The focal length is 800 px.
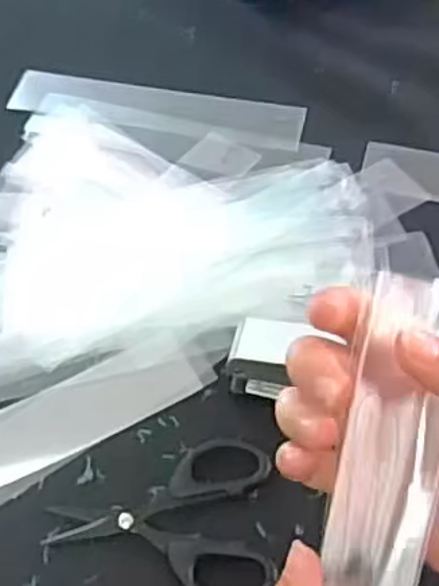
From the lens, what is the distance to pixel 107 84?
22.05 inches

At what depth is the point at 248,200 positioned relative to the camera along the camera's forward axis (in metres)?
0.496

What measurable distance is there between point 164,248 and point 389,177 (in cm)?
14.3

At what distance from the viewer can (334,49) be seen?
22.66 inches

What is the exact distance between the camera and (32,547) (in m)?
0.381

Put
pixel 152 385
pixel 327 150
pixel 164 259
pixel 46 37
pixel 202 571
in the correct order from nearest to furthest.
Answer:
pixel 202 571, pixel 152 385, pixel 164 259, pixel 327 150, pixel 46 37

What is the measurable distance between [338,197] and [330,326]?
0.687 ft

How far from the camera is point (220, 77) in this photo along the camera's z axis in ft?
1.866

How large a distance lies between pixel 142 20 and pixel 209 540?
1.269 feet

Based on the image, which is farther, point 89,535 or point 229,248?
point 229,248

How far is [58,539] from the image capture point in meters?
0.381

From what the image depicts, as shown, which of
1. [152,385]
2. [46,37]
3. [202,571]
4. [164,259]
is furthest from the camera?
[46,37]

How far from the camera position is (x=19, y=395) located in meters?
0.428

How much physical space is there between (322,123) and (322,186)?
0.072m

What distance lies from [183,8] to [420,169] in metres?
0.223

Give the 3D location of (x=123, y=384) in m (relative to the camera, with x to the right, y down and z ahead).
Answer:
(-0.052, 0.050, 0.429)

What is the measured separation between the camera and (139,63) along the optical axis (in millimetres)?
572

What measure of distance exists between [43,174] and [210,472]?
0.228 meters

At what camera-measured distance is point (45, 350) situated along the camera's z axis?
440mm

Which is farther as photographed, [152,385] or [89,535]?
[152,385]

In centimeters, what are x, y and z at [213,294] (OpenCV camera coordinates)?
(-0.4, 0.1, 45.6)

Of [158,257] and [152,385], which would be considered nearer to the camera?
[152,385]

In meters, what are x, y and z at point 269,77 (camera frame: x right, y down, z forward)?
(0.035, -0.150, 0.569)
